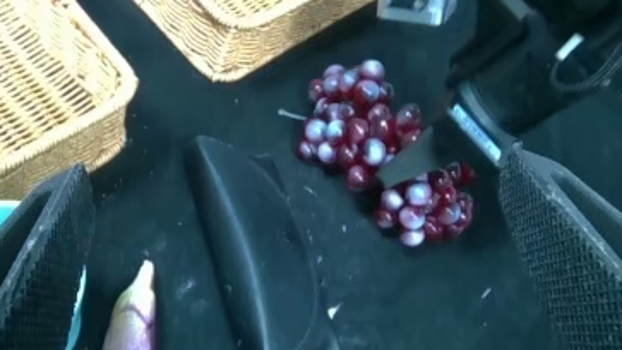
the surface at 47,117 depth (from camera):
0.385 m
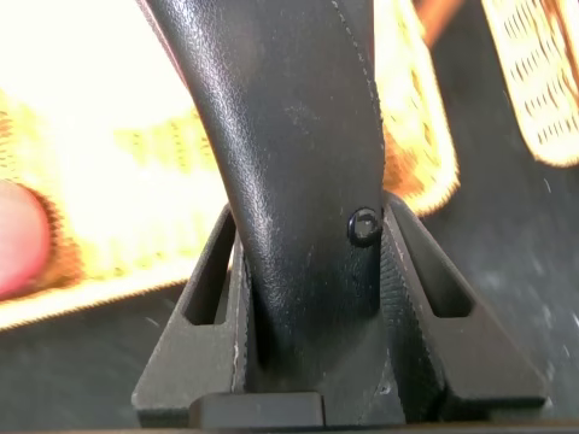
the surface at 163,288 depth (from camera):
0.271 m
